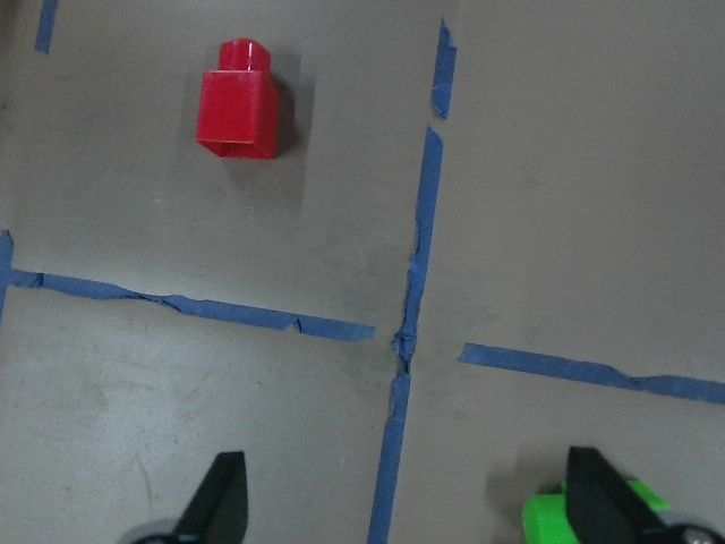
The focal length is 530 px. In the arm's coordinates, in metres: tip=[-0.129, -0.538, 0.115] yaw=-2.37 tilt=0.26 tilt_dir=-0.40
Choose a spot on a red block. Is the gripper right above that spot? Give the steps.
Red block: pixel (240, 99)
Where the gripper would land: (412, 412)
Offset right in the image ≈ -0.077 m
Offset up in the image ≈ 0.157 m
Image right, in the arm's axes = (cos(yaw), sin(yaw)) = (cos(-2.37), sin(-2.37)) = (-0.717, -0.697)
Image up, in the arm's axes = (-sin(yaw), cos(yaw)) = (0.697, -0.717)
Move = offset right × image right + offset up × image up = -0.077 × (-0.717, -0.697) + 0.157 × (0.697, -0.717) = (0.165, -0.059) m
Goal = tip + move = (-0.129, -0.538) + (0.165, -0.059) = (0.036, -0.597) m
Distance to move = √(0.165² + (-0.059)²) = 0.175 m
Lined up (within 0.02 m)? 0.175 ≥ 0.02, so no
